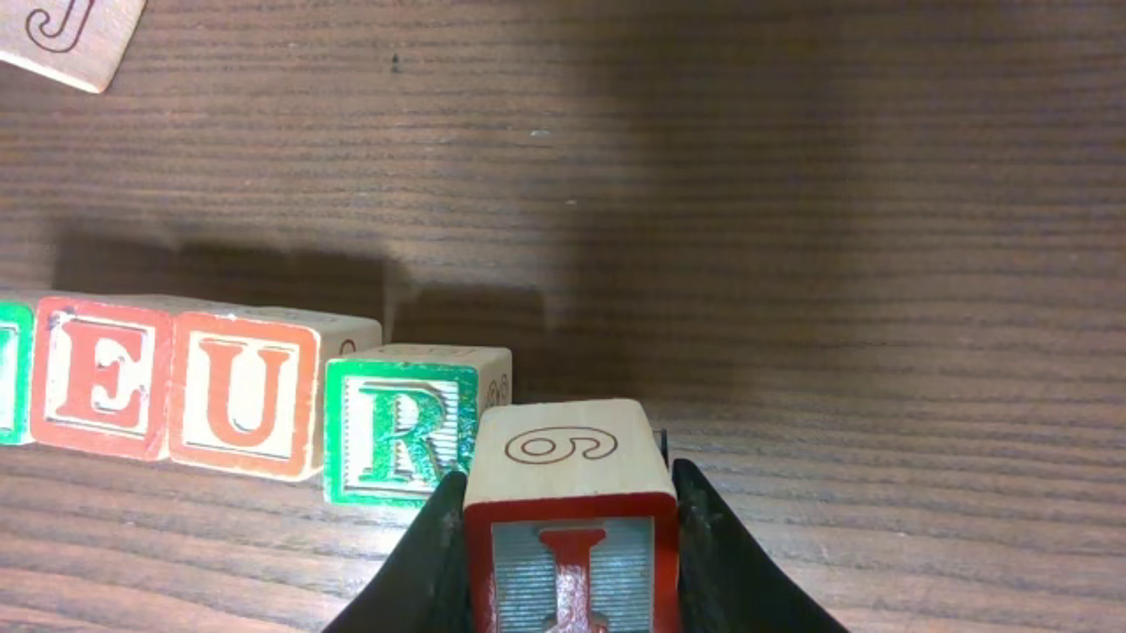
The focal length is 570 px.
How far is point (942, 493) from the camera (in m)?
0.125
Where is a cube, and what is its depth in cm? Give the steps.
Location: (572, 528)
Edge pixels: (465, 515), (676, 515)
Apparent size = 676 - 465 = 211 px
True size ≈ 2.9 cm
Depth = focal length * true size / apparent size = 570 * 2.9 / 211 = 7.8 cm
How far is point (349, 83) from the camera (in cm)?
13.6
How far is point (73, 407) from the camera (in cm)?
11.4
